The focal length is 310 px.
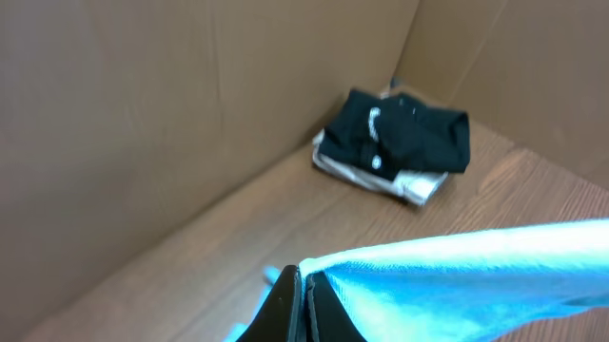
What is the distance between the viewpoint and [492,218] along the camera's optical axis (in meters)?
0.68

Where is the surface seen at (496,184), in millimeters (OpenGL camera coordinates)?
(466, -32, -750)

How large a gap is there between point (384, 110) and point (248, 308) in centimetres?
46.7

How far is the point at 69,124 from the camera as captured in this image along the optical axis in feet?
1.07

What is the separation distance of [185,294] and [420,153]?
1.673 feet

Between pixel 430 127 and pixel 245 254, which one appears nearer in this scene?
pixel 245 254

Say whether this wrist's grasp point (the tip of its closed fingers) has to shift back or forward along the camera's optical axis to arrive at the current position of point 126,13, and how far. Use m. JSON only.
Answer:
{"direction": "forward", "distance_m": 0.208}

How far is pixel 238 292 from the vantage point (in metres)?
0.53

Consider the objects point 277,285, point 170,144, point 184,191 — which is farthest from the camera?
point 184,191

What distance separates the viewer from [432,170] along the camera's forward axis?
0.63m

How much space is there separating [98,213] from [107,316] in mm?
186

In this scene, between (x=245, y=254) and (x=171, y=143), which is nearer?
(x=171, y=143)

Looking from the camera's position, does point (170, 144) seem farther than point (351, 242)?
No

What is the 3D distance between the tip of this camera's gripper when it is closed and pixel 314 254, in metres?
0.51

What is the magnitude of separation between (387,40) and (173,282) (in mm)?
753

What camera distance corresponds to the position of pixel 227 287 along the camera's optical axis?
1.762 feet

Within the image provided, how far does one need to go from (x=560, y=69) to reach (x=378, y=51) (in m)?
0.42

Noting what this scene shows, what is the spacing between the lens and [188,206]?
1.921ft

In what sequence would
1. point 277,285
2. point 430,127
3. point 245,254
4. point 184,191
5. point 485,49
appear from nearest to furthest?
point 277,285, point 184,191, point 245,254, point 430,127, point 485,49

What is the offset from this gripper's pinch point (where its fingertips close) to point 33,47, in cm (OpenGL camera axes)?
(-23.4, 14.2, -16.9)

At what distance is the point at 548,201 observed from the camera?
0.73m

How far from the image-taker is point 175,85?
39.9 cm

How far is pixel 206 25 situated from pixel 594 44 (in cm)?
78.1

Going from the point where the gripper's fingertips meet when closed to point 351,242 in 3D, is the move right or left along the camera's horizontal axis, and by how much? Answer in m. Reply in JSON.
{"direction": "right", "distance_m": 0.093}

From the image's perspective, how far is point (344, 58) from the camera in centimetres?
69.8

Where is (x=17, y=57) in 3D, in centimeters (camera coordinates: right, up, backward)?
(-24.5, 9.7, -26.1)

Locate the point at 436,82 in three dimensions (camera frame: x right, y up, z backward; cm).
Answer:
(39.2, 26.8, -92.1)
